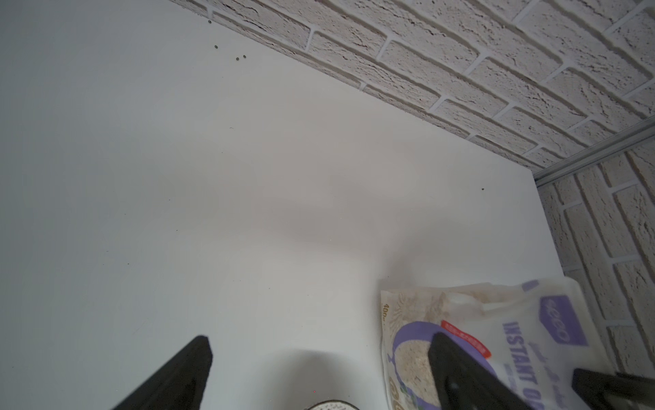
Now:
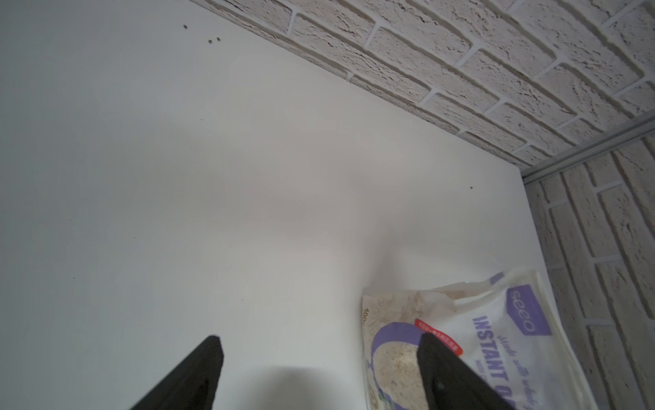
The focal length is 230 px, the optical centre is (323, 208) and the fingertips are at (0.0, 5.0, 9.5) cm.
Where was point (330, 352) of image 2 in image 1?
[349, 340]
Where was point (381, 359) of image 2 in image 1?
[404, 355]
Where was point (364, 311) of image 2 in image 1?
[383, 307]
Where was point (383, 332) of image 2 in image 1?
[406, 330]
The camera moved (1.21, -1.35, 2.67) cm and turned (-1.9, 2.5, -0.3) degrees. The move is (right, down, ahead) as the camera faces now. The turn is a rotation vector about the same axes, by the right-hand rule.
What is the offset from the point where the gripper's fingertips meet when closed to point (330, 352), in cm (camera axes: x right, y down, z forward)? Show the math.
Match in image 1: (349, 340)
Lens distortion: small
Without the rotation = (349, 340) rotated by (1.9, -2.5, 0.3) degrees = (338, 330)
Parallax in y = 330 - 352 = -22 px
Pixels from centre = 330 - 208 = 122 px
Depth = (focal length * move down - pixels from centre * move ahead) / parallax = (230 * (-1.35) - 122 * 2.67) / (-22) = (-310.5 - 325.74) / (-22) = -636.24 / (-22) = 28.9 cm
Right of the camera ~ 0.9 cm
Down from the camera ~ 16.8 cm
Offset = (right, down, depth) - fingertips = (0.9, 16.8, 28.9) - (0.0, 5.0, 9.5) = (0.9, 11.8, 19.4) cm
Is that point where the fingertips would close? no
